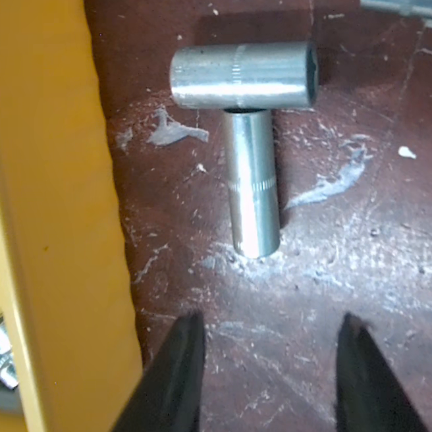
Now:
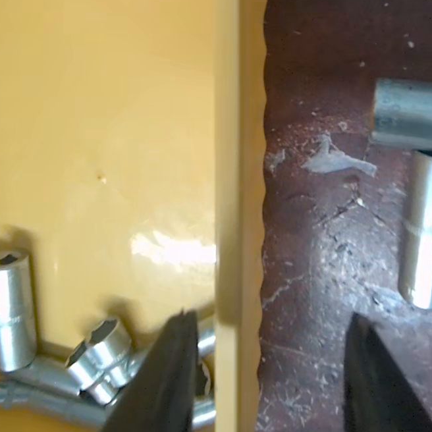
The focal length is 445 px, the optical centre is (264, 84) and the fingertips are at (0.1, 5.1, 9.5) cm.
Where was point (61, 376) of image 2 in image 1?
out of view
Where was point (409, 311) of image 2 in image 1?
[259, 265]
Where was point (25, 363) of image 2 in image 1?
out of view
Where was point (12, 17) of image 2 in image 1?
out of view
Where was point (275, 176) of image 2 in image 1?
[128, 154]
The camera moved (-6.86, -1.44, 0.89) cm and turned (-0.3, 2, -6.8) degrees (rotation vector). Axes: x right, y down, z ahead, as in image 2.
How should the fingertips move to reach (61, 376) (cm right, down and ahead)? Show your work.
Match in image 1: out of view, so can't triangulate
Depth ≈ 20.0 cm
Right of the camera ≈ -9.1 cm
Down from the camera ≈ 12.3 cm
Offset = (right, down, depth) − fingertips = (-9.1, 12.3, 20.0) − (0.1, 5.1, 9.5) = (-9.2, 7.2, 10.5) cm
Would closing now pinch that exact spot? no
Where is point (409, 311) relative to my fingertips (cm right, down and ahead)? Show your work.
Match in image 1: (259, 265)
Lens distortion: small
Without the rotation = (259, 265) rotated by (0.3, -2, 6.8) degrees = (222, 260)
Parallax in x = 222 − 409 = -187 px
Pixels from centre = 222 − 264 = -42 px
Depth = (focal length × move right − pixels from centre × move ahead) ÷ parallax = (445 × (-6.86) − (-42) × 0.89) ÷ (-187) = (-3052.7 − (-37.38)) ÷ (-187) = -3015.32 ÷ (-187) = 16.1 cm
Right of the camera ≈ 5.3 cm
Down from the camera ≈ 7.7 cm
Offset = (right, down, depth) − fingertips = (5.3, 7.7, 16.1) − (0.1, 5.1, 9.5) = (5.2, 2.6, 6.6) cm
Would closing now pinch that exact spot? no
